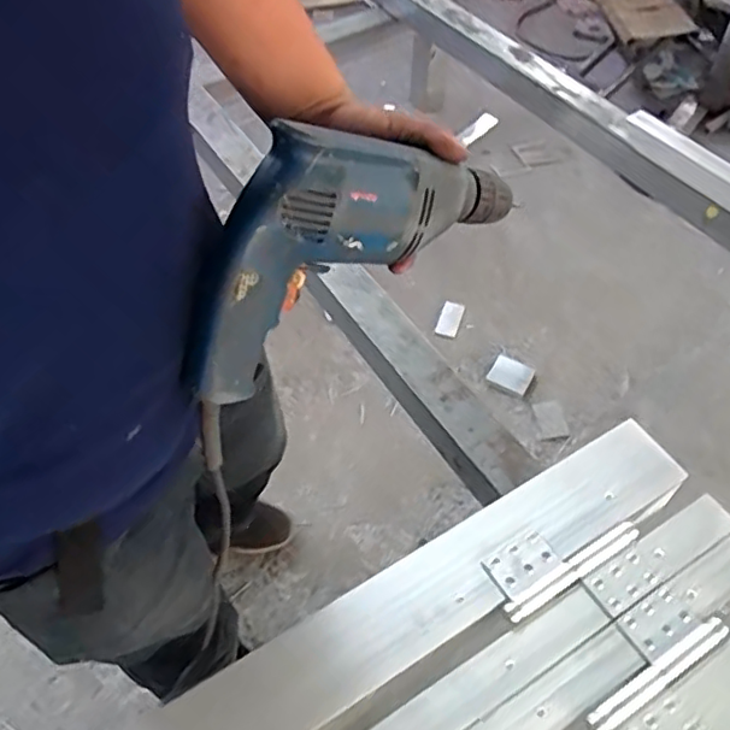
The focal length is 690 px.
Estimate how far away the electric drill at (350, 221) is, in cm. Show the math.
Edge pixels: (196, 392), (500, 177)
True size ≈ 23.4 cm
Size in the image = √((500 − 196)² + (392 − 177)²) = 372 px
Distance from the camera = focal length × true size ÷ size in the image = 690 × 23.4 ÷ 372 = 43.4 cm
